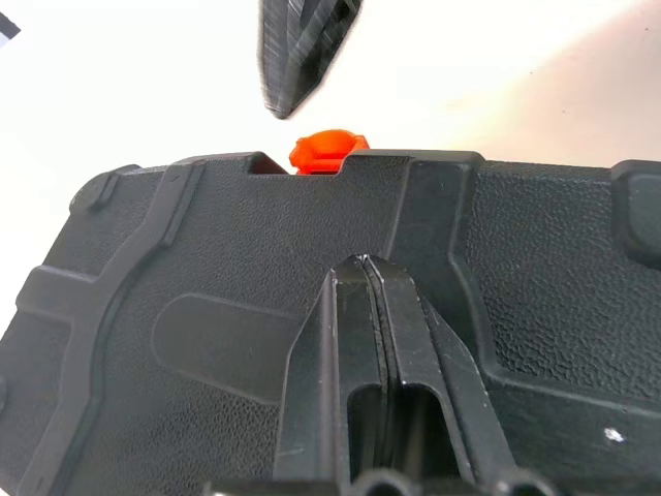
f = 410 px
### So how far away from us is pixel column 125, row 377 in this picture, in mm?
approximately 127 millimetres

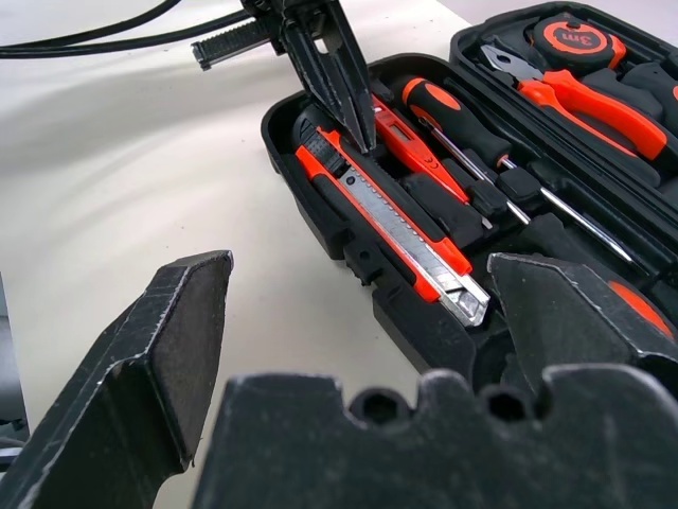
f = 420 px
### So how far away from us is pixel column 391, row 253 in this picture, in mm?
approximately 209 millimetres

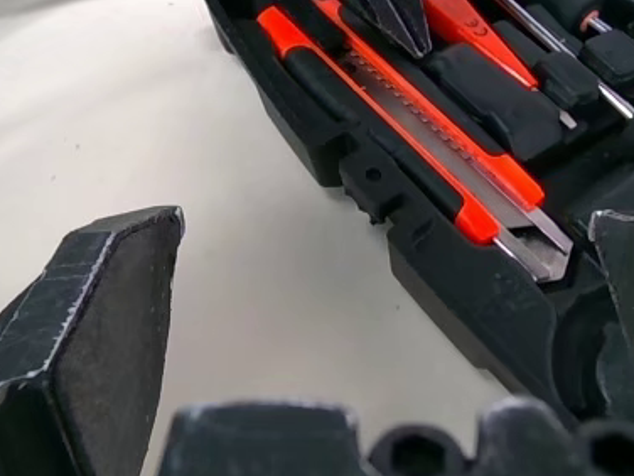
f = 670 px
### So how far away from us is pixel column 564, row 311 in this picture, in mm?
approximately 179 millimetres

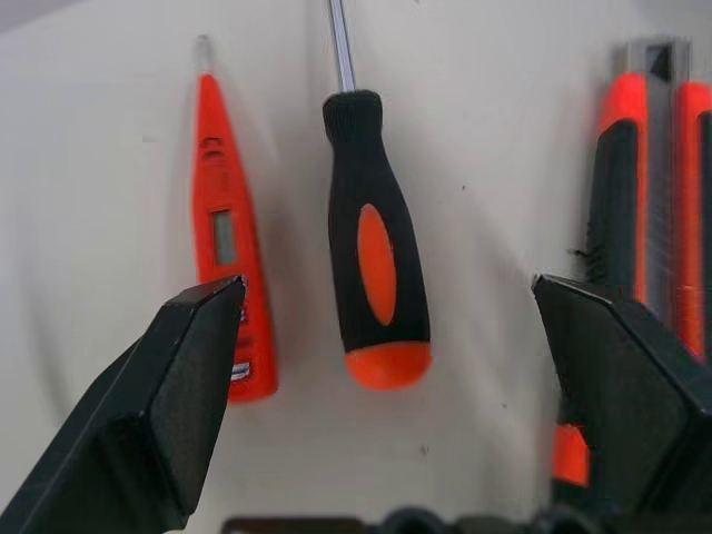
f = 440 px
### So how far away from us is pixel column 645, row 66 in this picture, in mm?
approximately 116 millimetres

